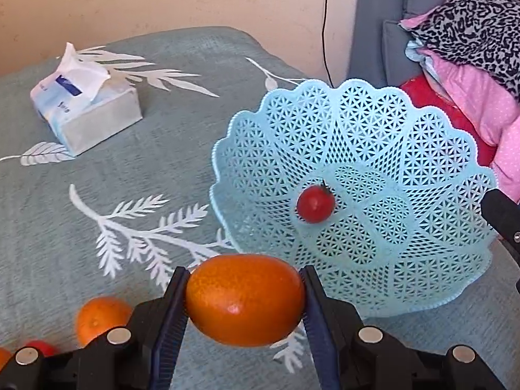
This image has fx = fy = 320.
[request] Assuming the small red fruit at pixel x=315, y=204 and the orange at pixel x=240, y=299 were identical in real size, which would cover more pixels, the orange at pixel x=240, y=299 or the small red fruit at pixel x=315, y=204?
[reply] The orange.
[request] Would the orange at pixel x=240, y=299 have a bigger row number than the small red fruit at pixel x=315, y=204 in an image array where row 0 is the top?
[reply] Yes.
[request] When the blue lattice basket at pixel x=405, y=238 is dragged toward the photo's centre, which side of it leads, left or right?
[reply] Left.
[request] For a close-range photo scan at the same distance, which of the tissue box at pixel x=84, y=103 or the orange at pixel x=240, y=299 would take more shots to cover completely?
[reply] The tissue box.
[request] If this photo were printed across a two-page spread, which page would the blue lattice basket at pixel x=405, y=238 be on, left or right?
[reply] Right.
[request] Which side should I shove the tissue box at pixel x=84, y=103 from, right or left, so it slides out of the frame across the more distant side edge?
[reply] Left.
